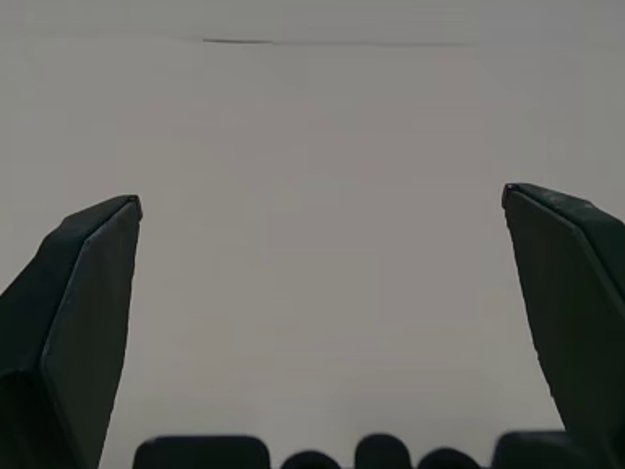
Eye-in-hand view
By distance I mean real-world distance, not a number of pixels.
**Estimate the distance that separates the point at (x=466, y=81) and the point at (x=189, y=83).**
~0.169 metres

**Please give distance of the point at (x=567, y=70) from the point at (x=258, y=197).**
~0.237 metres

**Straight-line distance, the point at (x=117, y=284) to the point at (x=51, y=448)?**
~0.033 metres

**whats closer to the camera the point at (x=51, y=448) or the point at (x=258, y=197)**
the point at (x=51, y=448)

